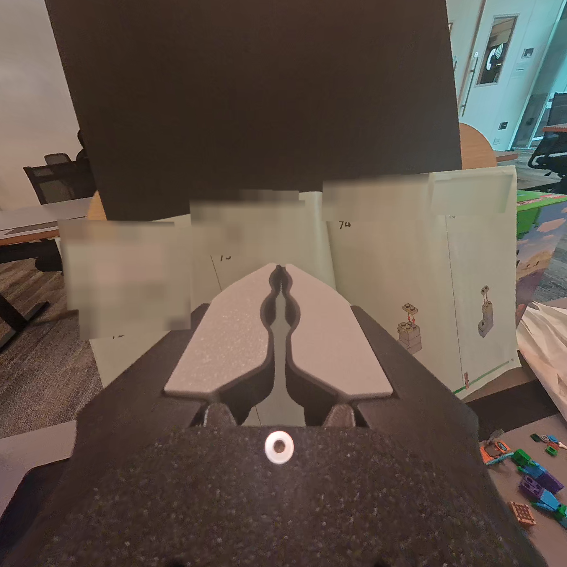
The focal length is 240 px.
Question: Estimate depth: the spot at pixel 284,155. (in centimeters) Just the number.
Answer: 17.6

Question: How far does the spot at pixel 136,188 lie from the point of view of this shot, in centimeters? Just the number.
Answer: 16.7

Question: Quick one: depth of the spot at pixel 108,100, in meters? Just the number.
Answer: 0.159

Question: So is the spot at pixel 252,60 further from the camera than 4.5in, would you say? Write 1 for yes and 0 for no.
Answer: 1

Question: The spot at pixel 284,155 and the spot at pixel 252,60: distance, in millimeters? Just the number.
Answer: 65

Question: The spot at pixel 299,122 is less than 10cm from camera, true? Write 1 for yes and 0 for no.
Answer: 0

